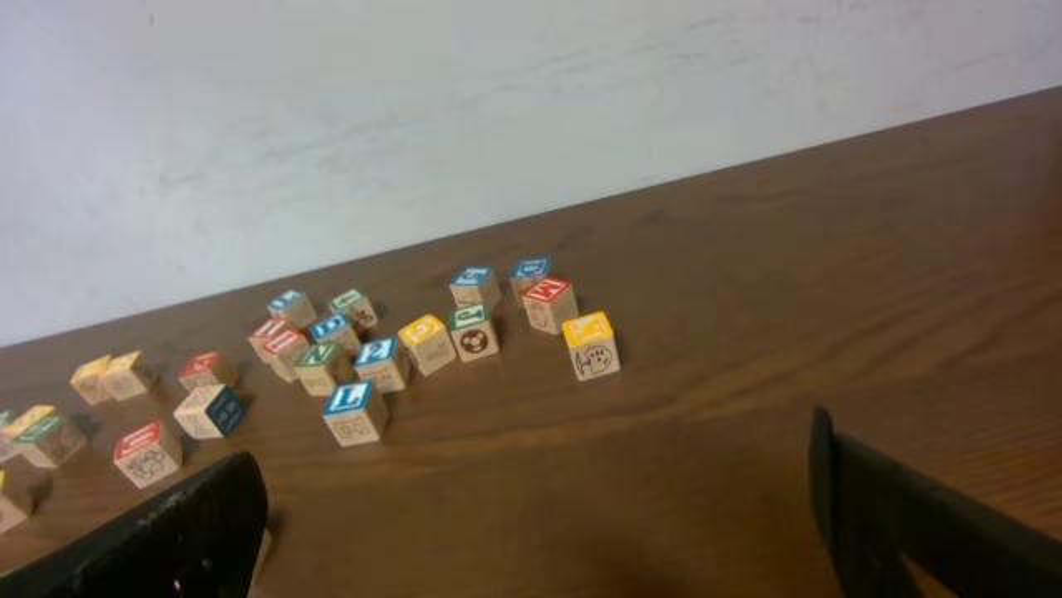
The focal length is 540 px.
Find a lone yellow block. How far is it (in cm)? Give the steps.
Position in the image: (591, 346)
Opposite edges: (583, 317), (600, 376)
Span in pixels = √((600 − 583)² + (376 − 317)²) = 61 px
Physical span ≈ 4.1 cm
Depth = focal length × physical span ÷ span in pixels = 540 × 4.1 ÷ 61 = 36.3 cm
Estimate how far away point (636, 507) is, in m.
0.28
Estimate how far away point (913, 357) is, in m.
0.31
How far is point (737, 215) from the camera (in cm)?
50.5
